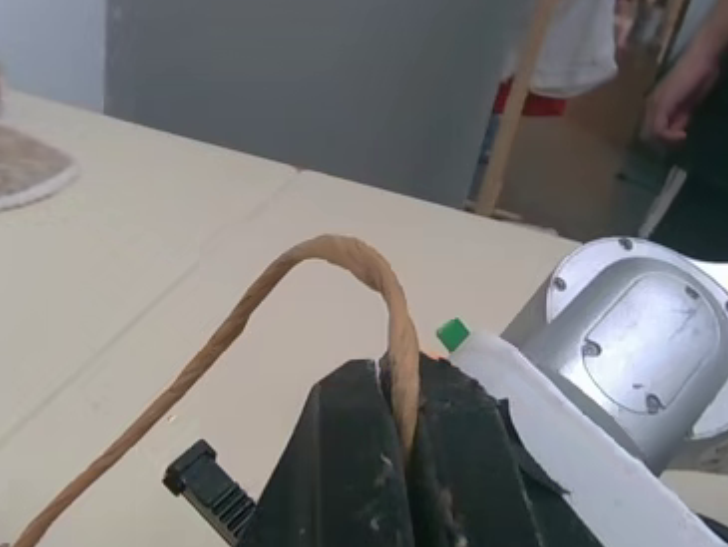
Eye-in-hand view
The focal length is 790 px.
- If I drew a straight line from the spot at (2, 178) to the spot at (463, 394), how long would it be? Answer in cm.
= 59.0
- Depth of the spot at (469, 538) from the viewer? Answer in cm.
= 6.2
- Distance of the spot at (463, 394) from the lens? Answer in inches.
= 3.1
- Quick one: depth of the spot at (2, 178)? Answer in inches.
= 23.2
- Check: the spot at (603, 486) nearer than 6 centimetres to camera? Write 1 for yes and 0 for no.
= 0
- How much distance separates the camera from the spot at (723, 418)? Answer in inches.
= 7.7
